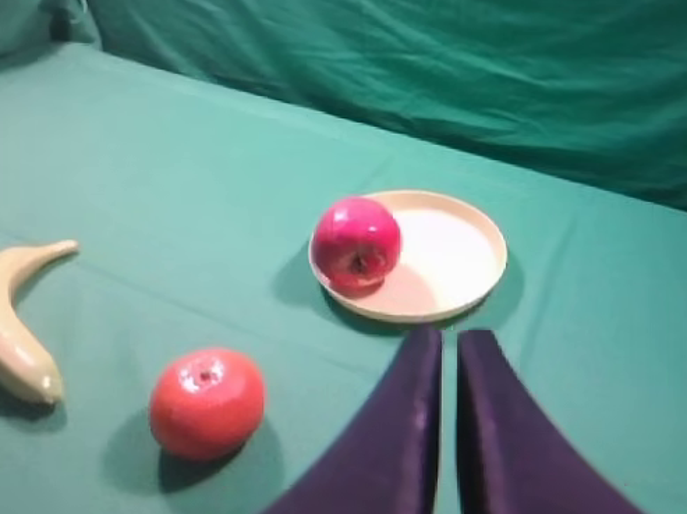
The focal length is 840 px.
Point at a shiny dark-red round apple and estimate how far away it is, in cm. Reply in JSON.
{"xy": [358, 243], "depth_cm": 56.9}
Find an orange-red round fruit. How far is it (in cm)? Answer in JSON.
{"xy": [206, 403], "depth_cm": 44.5}
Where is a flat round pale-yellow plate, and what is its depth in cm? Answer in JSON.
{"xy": [453, 259], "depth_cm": 64.2}
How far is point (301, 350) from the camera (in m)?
0.55
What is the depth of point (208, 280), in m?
0.60
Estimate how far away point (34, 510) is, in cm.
44.2
